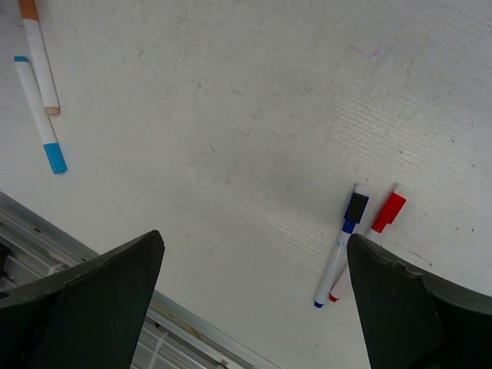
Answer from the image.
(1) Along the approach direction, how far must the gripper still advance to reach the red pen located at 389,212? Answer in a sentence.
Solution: Projected onto the approach axis, the distance from the fingertips to the red pen located at 389,212 comes to 75 millimeters.
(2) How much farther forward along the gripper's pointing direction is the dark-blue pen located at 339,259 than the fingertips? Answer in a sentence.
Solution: For the fingertips to be even with the dark-blue pen located at 339,259, the arm must advance 59 millimeters.
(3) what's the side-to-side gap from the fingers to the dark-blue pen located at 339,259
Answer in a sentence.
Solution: With respect to the gripper tips, the lateral displacement of the dark-blue pen located at 339,259 is 67 millimeters to the right.
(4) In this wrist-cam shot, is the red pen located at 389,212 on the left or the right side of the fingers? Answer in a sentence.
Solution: In this image, the red pen located at 389,212 sits on the gripper's right.
